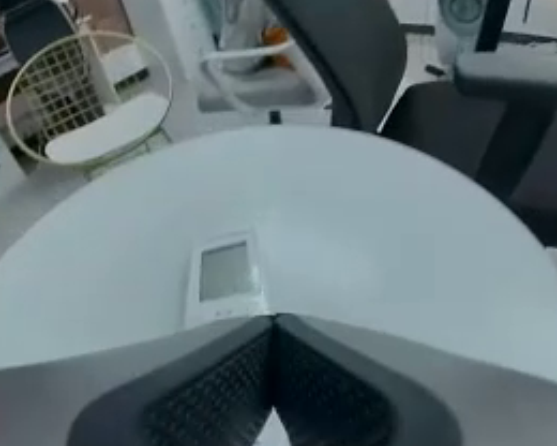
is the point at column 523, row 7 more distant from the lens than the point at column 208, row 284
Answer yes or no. yes
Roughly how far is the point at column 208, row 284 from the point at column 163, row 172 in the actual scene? roughly 0.170 metres
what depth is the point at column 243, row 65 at roughly 1.014 metres
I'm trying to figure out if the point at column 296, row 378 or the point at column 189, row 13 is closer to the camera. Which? the point at column 296, row 378
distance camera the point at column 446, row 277 roughly 0.197 metres
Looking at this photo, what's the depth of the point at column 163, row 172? roughly 0.335 metres
